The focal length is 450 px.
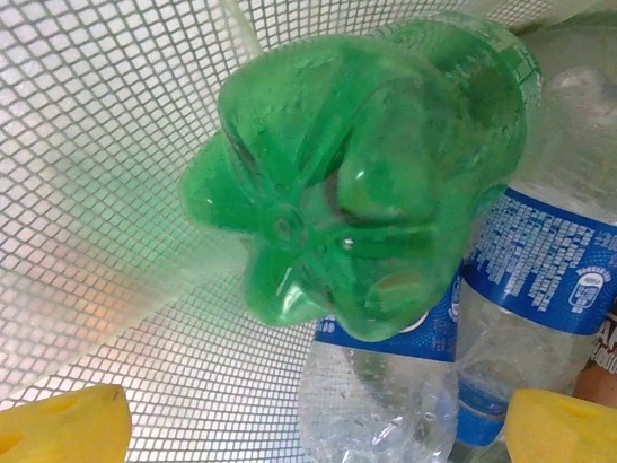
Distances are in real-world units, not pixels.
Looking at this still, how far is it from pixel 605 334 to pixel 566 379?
0.076 ft

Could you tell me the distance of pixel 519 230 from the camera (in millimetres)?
159

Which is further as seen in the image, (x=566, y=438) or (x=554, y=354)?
(x=554, y=354)

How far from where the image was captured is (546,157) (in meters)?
0.152

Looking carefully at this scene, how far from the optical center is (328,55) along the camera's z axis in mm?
80

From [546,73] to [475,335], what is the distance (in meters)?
0.102

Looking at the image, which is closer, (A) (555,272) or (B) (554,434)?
(B) (554,434)

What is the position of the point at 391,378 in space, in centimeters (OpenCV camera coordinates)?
(3.1, 5.4, 16.3)

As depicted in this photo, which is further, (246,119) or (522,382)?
(522,382)

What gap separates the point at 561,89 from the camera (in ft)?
0.494

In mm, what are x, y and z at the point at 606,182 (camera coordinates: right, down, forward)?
(100, -16, 146)

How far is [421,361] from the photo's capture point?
16.0 centimetres

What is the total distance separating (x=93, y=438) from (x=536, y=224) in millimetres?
147

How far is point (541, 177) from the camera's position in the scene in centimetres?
15.3

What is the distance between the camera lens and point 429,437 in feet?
0.539

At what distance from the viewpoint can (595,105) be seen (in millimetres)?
146

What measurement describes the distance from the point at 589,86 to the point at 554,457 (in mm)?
126

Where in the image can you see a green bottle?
(361, 178)
